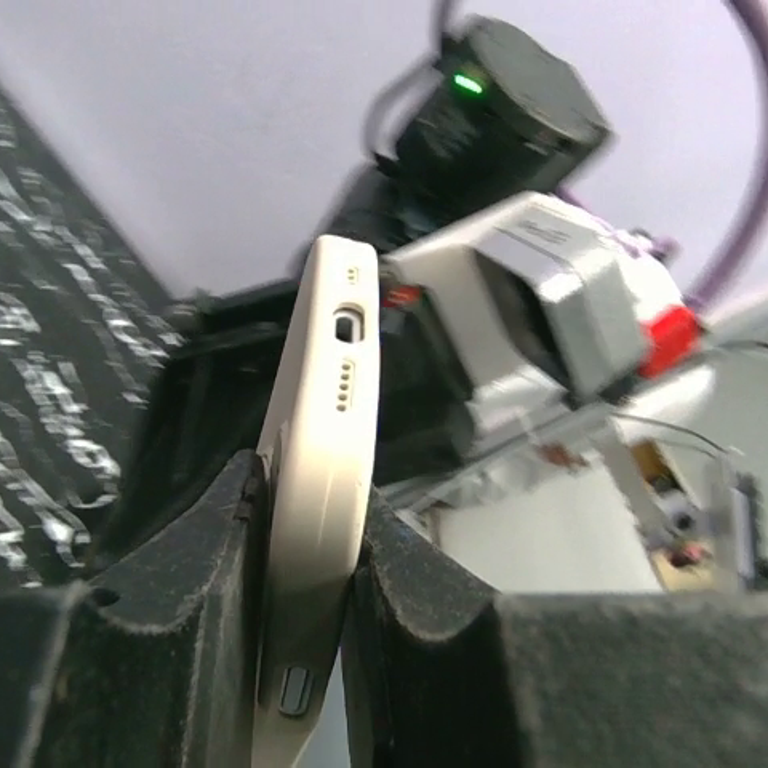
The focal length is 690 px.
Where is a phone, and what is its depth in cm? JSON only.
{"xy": [316, 447], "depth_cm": 9.3}
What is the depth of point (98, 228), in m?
0.682
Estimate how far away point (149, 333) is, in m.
0.670
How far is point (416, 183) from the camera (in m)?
0.260
